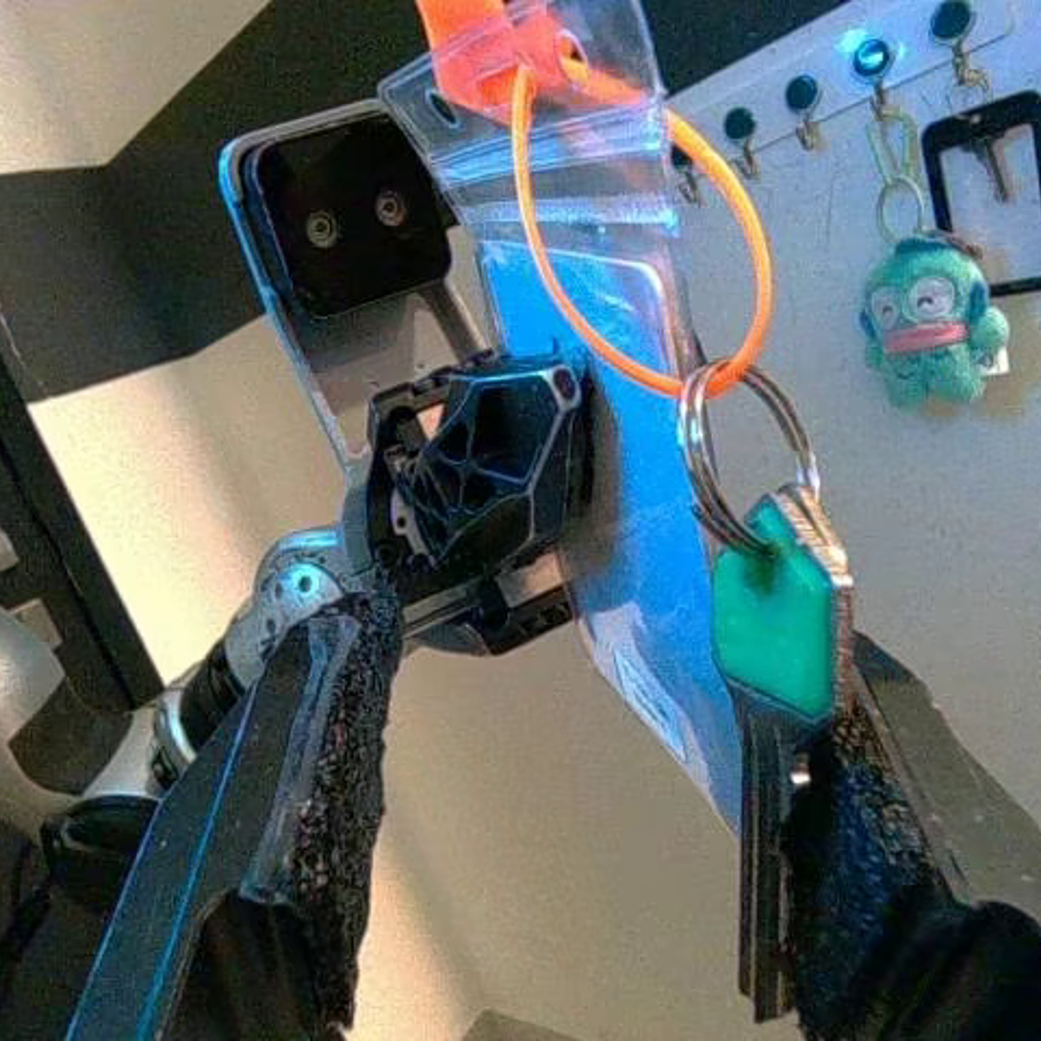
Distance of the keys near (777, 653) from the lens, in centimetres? 7.9 cm
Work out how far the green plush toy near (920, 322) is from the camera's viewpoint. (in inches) 18.9 in
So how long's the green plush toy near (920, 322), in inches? 3.8 in
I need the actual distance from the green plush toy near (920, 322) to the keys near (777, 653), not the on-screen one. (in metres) 0.469 m
